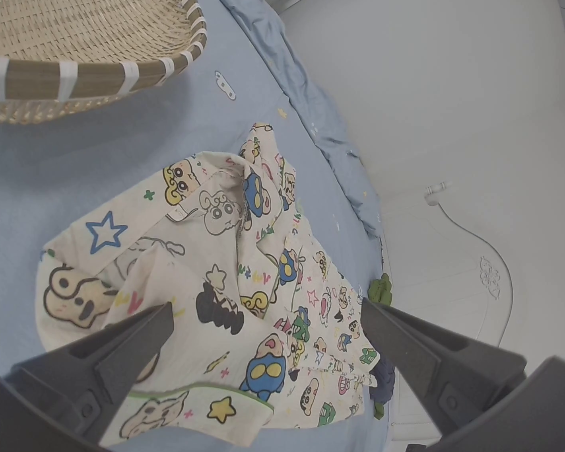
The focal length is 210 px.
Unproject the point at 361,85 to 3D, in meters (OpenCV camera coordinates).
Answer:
(0.597, -1.005, 1.257)

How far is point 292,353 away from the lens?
0.203 m

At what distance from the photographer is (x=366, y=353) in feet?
1.427

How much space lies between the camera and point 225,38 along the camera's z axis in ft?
0.976

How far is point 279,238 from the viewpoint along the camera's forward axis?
9.98 inches

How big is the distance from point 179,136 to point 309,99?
509 millimetres

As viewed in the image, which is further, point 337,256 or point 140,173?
point 337,256

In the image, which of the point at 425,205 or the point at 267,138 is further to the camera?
the point at 425,205

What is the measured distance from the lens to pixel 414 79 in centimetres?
111.7

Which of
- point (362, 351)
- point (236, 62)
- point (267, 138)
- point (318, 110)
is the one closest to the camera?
point (267, 138)

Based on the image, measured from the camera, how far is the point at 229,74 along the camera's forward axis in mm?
277

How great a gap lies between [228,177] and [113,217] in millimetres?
117

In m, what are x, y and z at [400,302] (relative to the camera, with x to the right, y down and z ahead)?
(0.615, 0.406, 0.977)

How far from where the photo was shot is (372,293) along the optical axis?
673 millimetres

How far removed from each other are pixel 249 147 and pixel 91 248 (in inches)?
7.53

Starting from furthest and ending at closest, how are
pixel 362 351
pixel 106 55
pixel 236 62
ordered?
pixel 362 351 → pixel 236 62 → pixel 106 55

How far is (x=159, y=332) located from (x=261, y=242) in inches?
5.87

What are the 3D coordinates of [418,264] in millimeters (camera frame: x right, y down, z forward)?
(753, 228, 1037)

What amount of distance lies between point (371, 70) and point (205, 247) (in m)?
1.641

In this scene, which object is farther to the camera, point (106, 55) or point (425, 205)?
point (425, 205)

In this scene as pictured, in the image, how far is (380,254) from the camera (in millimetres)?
1124

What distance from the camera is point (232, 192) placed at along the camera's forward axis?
0.201 metres

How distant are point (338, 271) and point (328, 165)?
1.196 feet
